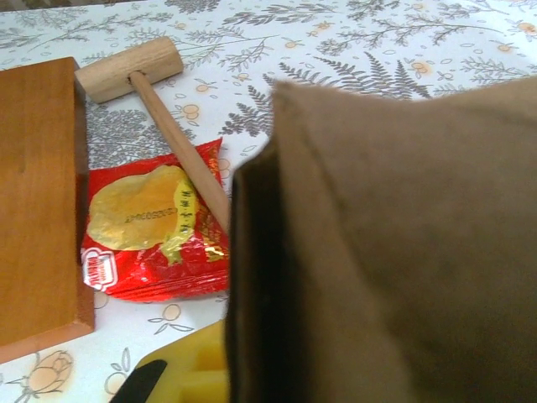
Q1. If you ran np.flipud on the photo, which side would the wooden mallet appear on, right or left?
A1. left

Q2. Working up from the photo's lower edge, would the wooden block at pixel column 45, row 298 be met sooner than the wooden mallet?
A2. yes

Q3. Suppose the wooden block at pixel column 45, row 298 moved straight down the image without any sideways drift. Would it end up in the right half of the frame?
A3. no

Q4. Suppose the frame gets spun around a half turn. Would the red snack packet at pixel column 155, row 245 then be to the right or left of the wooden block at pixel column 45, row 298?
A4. left

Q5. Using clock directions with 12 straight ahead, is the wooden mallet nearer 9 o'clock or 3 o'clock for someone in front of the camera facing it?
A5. 3 o'clock

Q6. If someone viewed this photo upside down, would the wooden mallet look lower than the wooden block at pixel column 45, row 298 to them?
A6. yes

